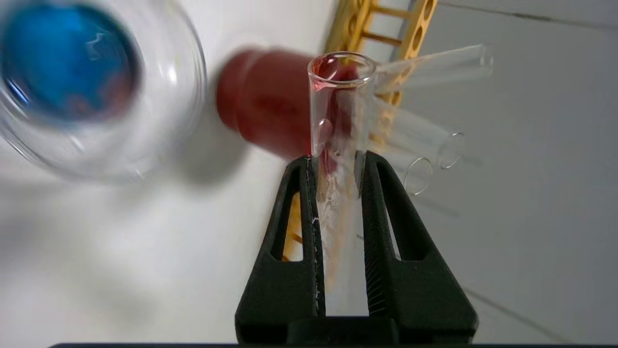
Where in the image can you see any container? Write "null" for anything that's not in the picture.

(92, 82)

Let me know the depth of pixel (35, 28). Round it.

5 inches

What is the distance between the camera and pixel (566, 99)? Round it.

16 inches

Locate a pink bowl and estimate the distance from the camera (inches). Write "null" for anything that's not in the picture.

null

